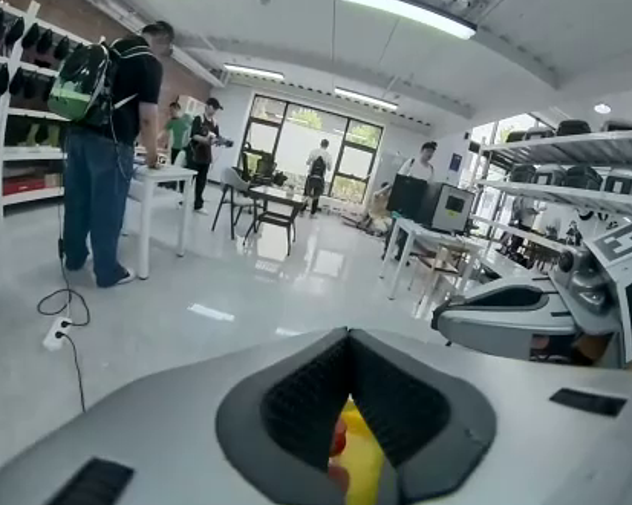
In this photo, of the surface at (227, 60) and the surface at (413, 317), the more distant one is the surface at (227, 60).
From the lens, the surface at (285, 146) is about 452 cm away.
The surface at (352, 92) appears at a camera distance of 333 cm.
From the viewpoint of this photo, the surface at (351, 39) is 219 cm away.
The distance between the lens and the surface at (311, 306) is 196 cm.
